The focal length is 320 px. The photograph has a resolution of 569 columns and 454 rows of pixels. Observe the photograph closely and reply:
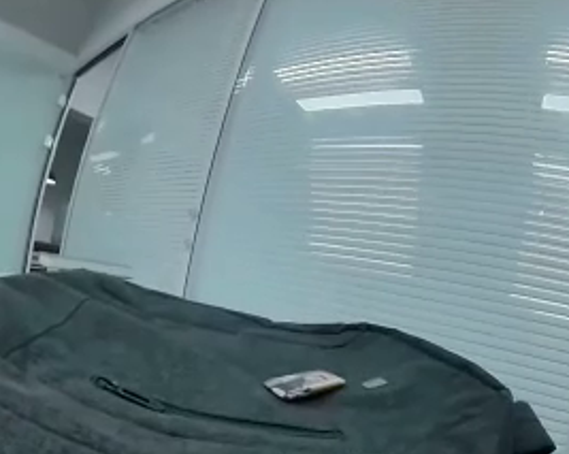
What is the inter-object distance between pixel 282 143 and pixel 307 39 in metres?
0.399

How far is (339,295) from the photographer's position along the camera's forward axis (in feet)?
2.472

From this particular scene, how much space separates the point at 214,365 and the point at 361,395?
131mm

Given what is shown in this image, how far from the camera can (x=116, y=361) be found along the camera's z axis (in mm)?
195

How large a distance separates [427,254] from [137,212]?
1106mm

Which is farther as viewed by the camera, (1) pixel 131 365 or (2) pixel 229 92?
(2) pixel 229 92

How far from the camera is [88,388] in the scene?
0.148 m

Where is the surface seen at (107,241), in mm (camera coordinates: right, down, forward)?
(-790, 38, 1384)

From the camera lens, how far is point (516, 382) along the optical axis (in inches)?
19.26

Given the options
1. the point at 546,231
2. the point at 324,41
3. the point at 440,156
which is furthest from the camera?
the point at 324,41

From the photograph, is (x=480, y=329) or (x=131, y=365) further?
(x=480, y=329)

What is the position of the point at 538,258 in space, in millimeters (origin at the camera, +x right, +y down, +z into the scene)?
(518, 39, 543)

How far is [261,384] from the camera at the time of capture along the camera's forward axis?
253 millimetres

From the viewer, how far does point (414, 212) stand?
2.344 ft

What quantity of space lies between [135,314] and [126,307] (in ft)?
0.043

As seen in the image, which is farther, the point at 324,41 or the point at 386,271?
the point at 324,41

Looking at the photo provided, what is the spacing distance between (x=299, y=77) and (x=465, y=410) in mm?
1031

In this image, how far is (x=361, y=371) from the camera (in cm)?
29.5

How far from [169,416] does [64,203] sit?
2760mm

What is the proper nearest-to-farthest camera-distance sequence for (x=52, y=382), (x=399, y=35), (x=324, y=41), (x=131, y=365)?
(x=52, y=382) → (x=131, y=365) → (x=399, y=35) → (x=324, y=41)

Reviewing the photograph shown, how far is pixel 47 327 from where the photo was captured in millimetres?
186

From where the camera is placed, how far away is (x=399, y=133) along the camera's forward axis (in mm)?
790

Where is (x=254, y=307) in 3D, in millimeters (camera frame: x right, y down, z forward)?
(-86, 221, 872)
